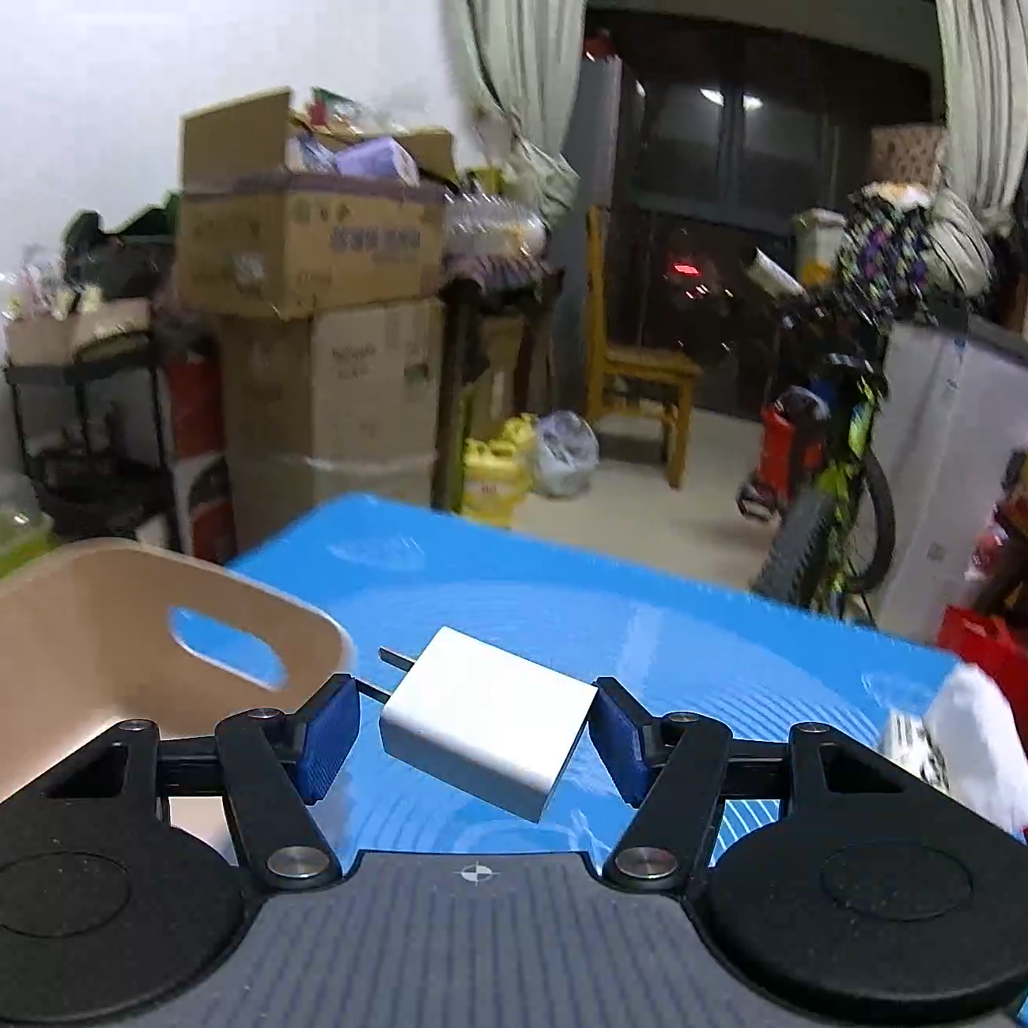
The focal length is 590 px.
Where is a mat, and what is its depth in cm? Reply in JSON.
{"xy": [637, 617], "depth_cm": 48.3}
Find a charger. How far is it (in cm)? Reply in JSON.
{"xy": [487, 732], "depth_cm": 11.8}
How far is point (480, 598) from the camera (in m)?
0.50
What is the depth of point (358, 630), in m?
0.44
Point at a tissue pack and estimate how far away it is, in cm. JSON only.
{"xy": [961, 744], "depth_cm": 23.8}
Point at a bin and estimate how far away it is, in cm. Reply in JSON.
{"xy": [5, 695], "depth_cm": 24.1}
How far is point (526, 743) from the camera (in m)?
0.12
